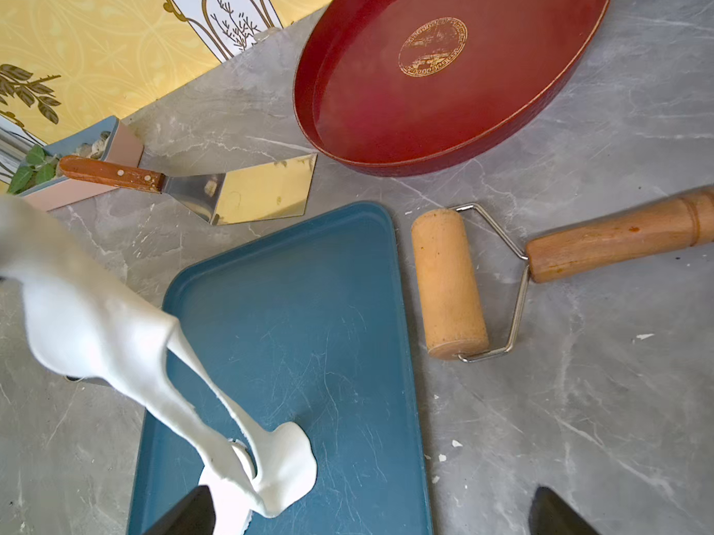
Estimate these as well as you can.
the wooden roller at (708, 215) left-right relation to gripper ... right
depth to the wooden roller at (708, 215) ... 19.0 cm
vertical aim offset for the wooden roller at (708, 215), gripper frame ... 4.4 cm up
